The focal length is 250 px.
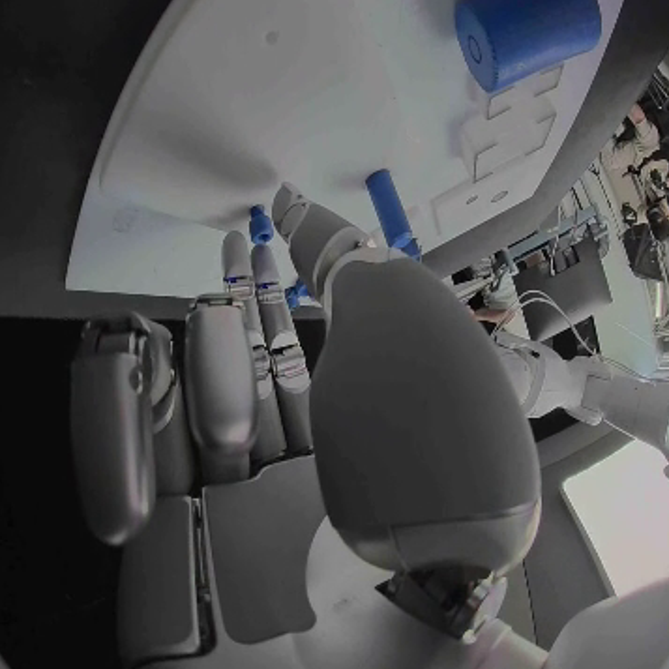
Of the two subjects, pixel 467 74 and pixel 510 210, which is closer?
pixel 467 74

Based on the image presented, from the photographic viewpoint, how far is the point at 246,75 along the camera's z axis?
68 millimetres

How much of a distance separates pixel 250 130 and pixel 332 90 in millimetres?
39

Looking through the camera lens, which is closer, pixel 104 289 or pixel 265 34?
pixel 265 34

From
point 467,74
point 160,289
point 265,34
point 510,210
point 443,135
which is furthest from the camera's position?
point 510,210

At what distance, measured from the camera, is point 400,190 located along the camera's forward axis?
18.2cm

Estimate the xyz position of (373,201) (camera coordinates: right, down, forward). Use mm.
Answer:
(24, -64, 141)

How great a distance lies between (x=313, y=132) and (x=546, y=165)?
0.295 m

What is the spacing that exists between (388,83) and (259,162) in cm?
7.0

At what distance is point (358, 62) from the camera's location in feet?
0.258

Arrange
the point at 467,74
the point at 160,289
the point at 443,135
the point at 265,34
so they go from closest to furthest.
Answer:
the point at 265,34
the point at 467,74
the point at 443,135
the point at 160,289

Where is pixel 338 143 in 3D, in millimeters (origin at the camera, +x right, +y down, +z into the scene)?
(2, -81, 118)

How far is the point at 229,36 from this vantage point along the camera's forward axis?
53 millimetres

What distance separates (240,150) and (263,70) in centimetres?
3.5

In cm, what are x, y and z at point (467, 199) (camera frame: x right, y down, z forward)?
(13.5, -10.7, 21.9)

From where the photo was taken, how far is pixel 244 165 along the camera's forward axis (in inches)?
4.22

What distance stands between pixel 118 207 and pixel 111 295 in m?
0.115

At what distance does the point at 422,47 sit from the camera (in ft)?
0.253

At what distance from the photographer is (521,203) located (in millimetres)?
321

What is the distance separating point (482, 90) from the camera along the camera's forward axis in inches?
3.84

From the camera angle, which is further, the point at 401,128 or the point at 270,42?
the point at 401,128

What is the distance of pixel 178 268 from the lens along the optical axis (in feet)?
0.558

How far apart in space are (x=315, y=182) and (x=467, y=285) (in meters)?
1.650
